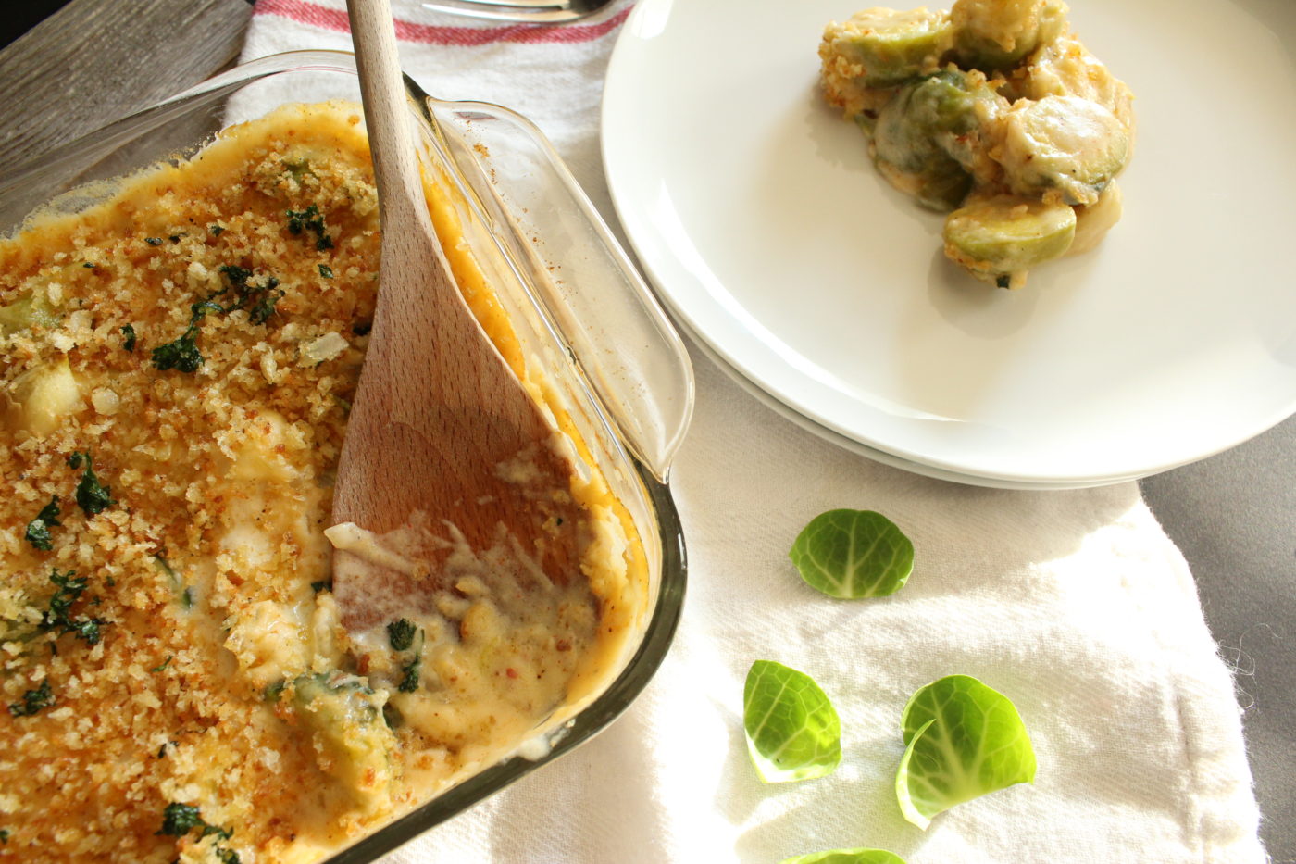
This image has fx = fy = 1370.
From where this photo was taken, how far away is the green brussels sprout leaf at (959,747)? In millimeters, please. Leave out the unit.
360

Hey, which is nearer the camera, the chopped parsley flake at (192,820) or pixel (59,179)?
chopped parsley flake at (192,820)

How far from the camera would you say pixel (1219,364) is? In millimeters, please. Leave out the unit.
410

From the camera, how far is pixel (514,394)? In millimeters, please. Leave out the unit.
333

